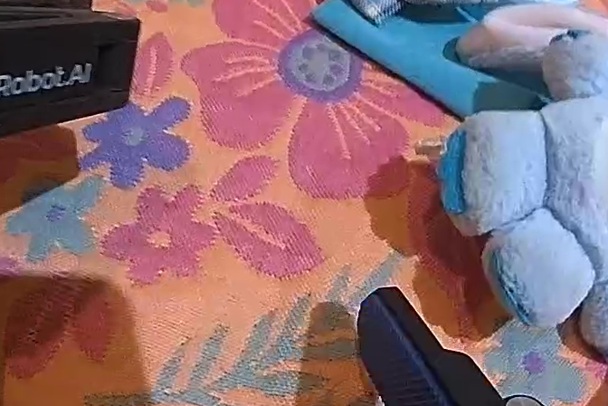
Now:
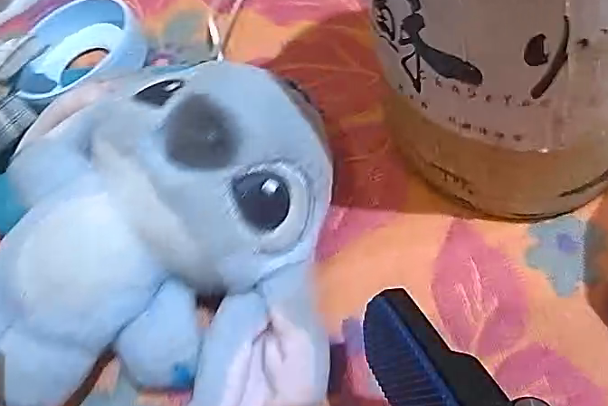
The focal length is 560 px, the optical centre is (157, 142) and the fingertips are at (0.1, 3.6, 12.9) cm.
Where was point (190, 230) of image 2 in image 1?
out of view
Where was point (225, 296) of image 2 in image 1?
out of view
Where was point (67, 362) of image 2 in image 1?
[586, 277]
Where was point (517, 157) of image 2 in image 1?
out of view
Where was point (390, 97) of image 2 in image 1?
out of view
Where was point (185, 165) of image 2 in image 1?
out of view
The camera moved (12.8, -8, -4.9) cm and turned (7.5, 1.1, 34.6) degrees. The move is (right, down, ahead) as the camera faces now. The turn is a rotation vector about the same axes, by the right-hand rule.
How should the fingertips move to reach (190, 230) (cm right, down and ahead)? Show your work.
Match in image 1: out of view, so can't triangulate
Estimated depth ≈ 14.3 cm
Right of the camera = (x - centre x) × depth / focal length = (190 - 157) × 14.3 / 560 = 0.8 cm
Down from the camera = (y - centre y) × depth / focal length = (230 - 142) × 14.3 / 560 = 2.2 cm
From the fingertips = (right, down, depth) - fingertips = (0.8, 2.2, 14.3) - (0.1, 3.6, 12.9) = (0.7, -1.4, 1.4) cm
Between the fingers? no
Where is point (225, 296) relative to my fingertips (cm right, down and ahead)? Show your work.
Match in image 1: out of view, so can't triangulate
Estimated depth ≈ 14.9 cm
Right of the camera = (x - centre x) × depth / focal length = (225 - 157) × 14.9 / 560 = 1.8 cm
Down from the camera = (y - centre y) × depth / focal length = (296 - 142) × 14.9 / 560 = 4.1 cm
From the fingertips = (right, down, depth) - fingertips = (1.8, 4.1, 14.9) - (0.1, 3.6, 12.9) = (1.7, 0.5, 2.0) cm
Between the fingers? no
